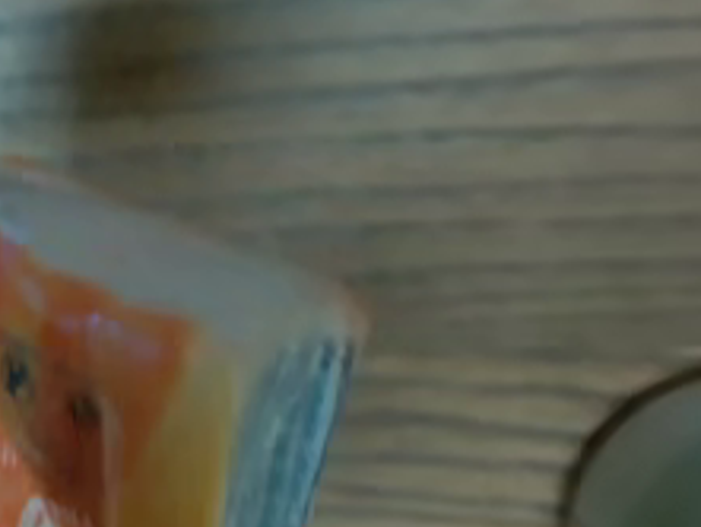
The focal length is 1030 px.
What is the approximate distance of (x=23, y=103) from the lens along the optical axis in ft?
0.608

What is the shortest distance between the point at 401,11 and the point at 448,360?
0.071m

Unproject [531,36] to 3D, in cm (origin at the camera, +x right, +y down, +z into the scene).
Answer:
(3.2, -4.1, 19.9)

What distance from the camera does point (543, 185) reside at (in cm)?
20.9

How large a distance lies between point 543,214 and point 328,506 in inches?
2.97

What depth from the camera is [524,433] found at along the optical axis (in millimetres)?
225

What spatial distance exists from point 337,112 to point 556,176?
1.76 inches

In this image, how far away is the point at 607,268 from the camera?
0.217 m

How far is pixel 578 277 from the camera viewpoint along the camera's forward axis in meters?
0.216

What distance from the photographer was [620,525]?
20.8 centimetres

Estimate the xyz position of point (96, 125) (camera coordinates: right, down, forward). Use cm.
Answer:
(-4.8, -2.6, 18.9)

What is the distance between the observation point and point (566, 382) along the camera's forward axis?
22.3 cm

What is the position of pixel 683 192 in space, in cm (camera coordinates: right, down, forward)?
(6.3, -1.4, 21.4)

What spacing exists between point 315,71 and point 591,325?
77mm

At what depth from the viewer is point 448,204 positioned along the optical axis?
20.7cm

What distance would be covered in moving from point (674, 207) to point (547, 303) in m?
0.030

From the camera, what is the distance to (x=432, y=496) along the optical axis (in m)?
0.226

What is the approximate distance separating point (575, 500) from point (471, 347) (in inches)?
1.67
